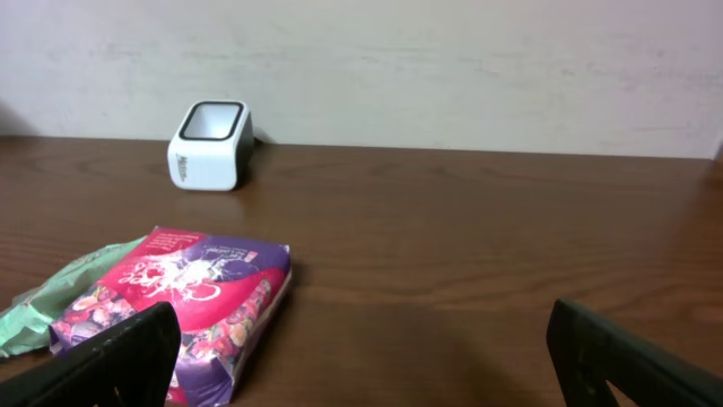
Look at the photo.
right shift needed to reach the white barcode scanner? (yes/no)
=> no
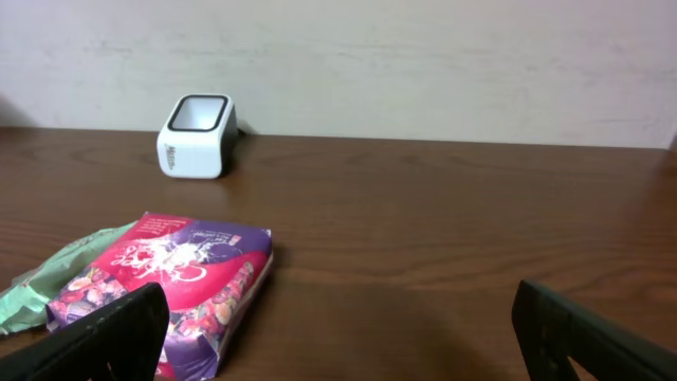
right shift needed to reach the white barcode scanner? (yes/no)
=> no
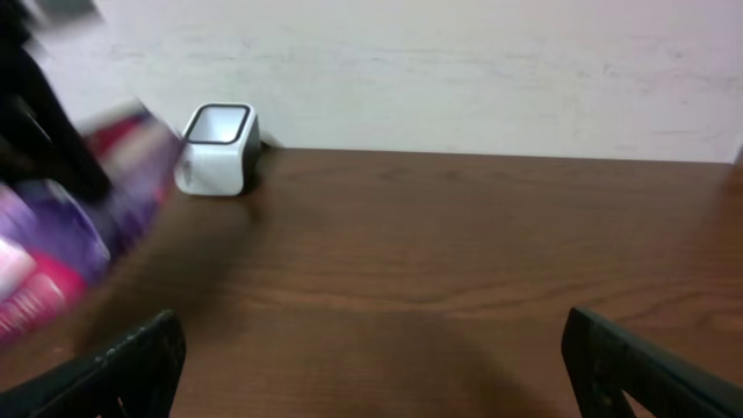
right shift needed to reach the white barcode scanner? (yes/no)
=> no
